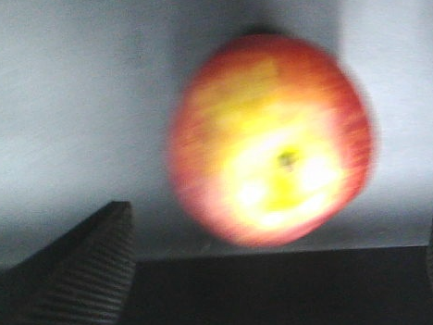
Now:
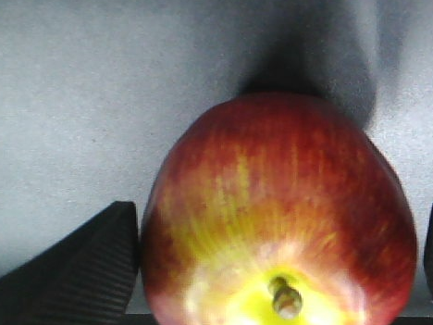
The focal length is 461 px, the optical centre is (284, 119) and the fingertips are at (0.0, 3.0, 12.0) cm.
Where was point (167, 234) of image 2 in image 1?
[205, 115]
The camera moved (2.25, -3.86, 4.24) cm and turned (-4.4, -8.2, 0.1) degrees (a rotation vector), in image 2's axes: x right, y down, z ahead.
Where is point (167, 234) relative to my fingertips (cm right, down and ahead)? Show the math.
Match in image 1: (205, 115)
Lens distortion: small
Without the rotation = (205, 115) rotated by (4.4, 8.2, -0.1) degrees = (272, 80)
Parallax in y = 80 - 234 = -154 px
Pixels from centre = 80 - 119 = -39 px
Depth = (focal length × move down - pixels from centre × move ahead) / parallax = (461 × (-3.86) - (-39) × 4.24) / (-154) = (-1779.46 - (-165.36)) / (-154) = -1614.1 / (-154) = 10.5 cm
Right of the camera = (x - centre x) × depth / focal length = (167 - 284) × 10.5 / 461 = -2.7 cm
Down from the camera = (y - centre y) × depth / focal length = (234 - 119) × 10.5 / 461 = 2.6 cm
From the fingertips = (right, down, depth) - fingertips = (-2.7, 2.6, 10.5) - (0.0, 3.0, 12.0) = (-2.7, -0.4, -1.5) cm
Would closing now pinch that exact spot? maybe
